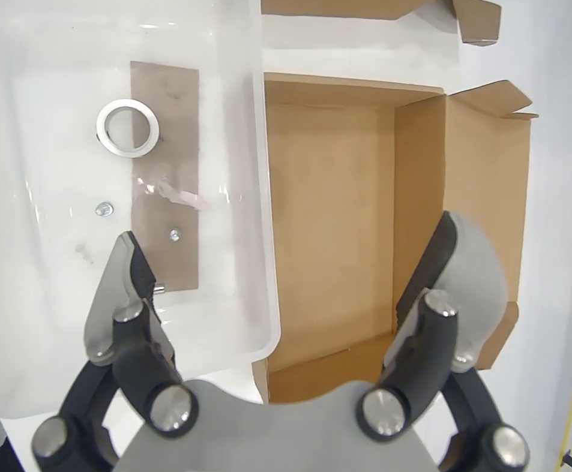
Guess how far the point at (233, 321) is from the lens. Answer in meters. About 0.322 meters
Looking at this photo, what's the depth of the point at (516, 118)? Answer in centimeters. About 41.8 centimeters
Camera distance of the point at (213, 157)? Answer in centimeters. About 28.1 centimeters
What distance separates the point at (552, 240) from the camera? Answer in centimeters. About 184.0 centimeters
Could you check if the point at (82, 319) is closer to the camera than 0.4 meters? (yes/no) Yes
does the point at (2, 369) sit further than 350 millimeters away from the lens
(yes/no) No
